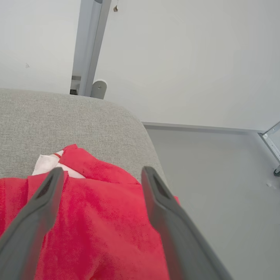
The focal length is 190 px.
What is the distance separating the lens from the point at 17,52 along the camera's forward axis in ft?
1.267

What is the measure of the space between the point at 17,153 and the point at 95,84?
1.396 ft

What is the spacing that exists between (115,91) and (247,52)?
0.508 metres

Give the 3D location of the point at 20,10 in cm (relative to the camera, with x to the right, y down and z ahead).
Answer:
(-23.0, -25.5, 33.2)

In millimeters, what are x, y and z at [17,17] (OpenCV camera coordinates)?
(-241, -248, 337)

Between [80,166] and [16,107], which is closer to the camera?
[80,166]

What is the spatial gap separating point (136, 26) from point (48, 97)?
348 mm

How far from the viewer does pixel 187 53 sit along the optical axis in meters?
0.694

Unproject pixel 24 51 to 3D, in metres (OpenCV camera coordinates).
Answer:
(-0.258, -0.202, 0.390)

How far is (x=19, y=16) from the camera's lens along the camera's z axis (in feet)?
1.110

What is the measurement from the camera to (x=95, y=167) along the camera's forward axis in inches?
10.19

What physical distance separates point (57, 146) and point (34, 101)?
11.4 cm

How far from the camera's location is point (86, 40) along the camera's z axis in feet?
1.652

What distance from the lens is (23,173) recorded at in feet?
0.755

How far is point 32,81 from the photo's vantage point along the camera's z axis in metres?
0.454

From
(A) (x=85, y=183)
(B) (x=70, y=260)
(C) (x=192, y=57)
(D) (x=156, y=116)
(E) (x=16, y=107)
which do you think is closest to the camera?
(B) (x=70, y=260)

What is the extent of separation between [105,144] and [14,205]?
19.3cm

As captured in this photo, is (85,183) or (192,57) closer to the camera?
(85,183)

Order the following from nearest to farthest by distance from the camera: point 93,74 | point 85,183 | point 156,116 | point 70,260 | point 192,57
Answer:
point 70,260 < point 85,183 < point 93,74 < point 192,57 < point 156,116

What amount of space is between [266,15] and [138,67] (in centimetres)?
41.9

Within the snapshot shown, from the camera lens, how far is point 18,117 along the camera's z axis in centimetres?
28.7

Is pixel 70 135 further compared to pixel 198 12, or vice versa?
pixel 198 12

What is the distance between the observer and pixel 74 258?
0.173 meters
